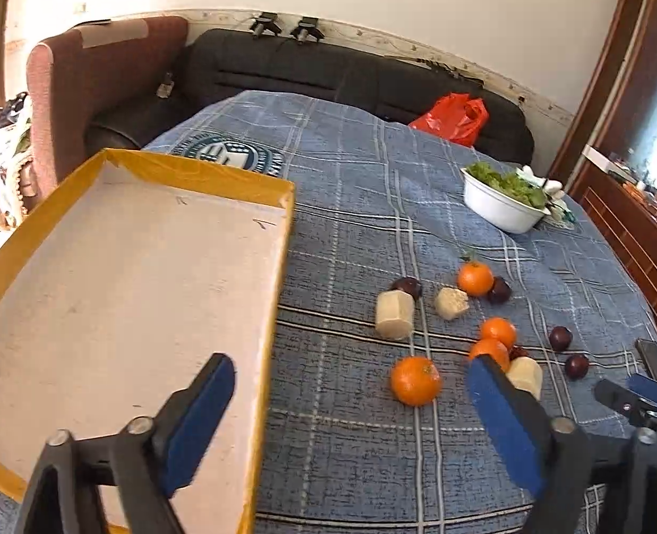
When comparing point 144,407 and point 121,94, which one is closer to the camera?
point 144,407

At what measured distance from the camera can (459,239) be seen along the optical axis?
1.304 feet

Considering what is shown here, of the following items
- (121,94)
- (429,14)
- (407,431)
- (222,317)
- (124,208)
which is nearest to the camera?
(407,431)

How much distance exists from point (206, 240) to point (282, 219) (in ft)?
0.281

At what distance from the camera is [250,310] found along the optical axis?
24.4cm

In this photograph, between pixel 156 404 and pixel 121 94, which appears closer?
pixel 156 404

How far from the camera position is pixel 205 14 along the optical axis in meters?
1.337

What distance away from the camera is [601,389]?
0.567ft

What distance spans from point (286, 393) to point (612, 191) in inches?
58.15

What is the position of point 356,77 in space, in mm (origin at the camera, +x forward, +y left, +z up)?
(1345, -117, 890)

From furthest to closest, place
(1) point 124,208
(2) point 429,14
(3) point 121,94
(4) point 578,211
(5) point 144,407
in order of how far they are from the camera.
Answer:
(2) point 429,14 → (3) point 121,94 → (4) point 578,211 → (1) point 124,208 → (5) point 144,407

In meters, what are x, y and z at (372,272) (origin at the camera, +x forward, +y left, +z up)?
(0.313, -0.042, -0.005)

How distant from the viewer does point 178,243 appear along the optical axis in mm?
275

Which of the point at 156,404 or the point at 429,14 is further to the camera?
the point at 429,14

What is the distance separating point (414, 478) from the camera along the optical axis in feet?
0.563

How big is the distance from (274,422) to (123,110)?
4.827 ft

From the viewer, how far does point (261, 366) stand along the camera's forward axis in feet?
0.560

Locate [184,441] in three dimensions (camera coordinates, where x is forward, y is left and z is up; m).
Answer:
(0.069, 0.038, -0.044)

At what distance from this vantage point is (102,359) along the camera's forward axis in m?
0.176

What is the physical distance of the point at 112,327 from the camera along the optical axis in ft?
0.643

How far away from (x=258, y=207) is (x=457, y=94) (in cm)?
112.7

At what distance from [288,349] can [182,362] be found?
0.078 metres

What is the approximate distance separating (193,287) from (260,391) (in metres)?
0.122
